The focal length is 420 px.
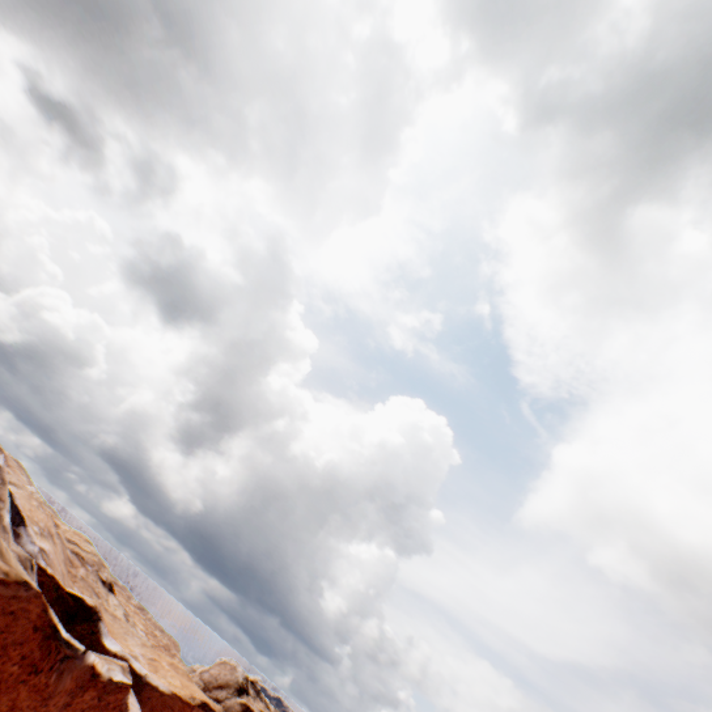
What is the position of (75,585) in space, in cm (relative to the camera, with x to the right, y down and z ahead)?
(-2352, 1941, 3447)

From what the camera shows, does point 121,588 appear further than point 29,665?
Yes

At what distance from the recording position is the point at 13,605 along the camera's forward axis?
979 centimetres

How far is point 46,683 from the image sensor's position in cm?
1138

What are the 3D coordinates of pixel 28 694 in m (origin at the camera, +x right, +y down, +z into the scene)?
(-8.86, 9.19, 11.00)

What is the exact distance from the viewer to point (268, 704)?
56892mm

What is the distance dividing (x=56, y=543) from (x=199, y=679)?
26.0 metres

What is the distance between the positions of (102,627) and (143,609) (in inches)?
1605

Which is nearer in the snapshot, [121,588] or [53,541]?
[53,541]

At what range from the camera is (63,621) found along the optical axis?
2719cm

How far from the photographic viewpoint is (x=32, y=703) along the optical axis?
11257mm

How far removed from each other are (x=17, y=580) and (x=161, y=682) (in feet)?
84.8

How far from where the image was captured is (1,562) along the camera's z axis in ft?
31.7

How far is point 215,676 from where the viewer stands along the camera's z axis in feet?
153

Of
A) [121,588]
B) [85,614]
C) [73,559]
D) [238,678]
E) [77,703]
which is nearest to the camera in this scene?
[77,703]

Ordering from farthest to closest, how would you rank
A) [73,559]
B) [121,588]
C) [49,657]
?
[121,588]
[73,559]
[49,657]

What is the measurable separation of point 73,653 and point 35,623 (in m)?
2.97

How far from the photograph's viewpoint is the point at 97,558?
40.6 m

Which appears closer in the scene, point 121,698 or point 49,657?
point 49,657

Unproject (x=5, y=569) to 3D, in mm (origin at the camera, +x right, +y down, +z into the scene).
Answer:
(-8208, 5064, 9678)

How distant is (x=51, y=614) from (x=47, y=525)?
1095 inches

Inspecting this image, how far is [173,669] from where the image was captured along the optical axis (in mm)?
33432

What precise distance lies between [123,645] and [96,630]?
4157mm
